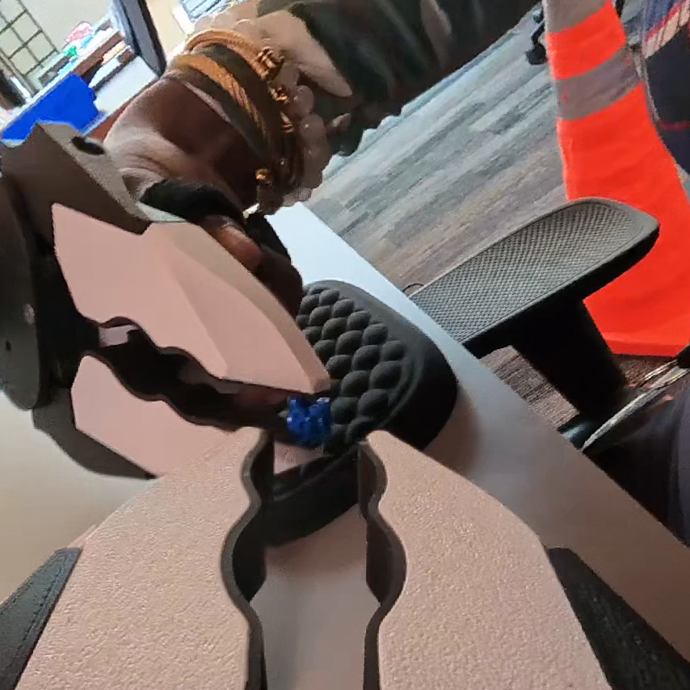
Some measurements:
Prompt: Is the orange cone at [609, 148] or the chair armrest at [534, 266] the nearer one?
Response: The chair armrest.

Prompt: Relative to the camera, is the point at [536, 456] farther off than the point at [103, 74]? Return a boolean.
Response: False

Prompt: Checking: how far is the point at [445, 366] from my camera right now?
Response: About 284mm.

Prompt: Estimate how far from the lens the point at [516, 460] is.
Response: About 234mm.

Prompt: i need the depth for the point at [65, 468]
Response: About 445mm.

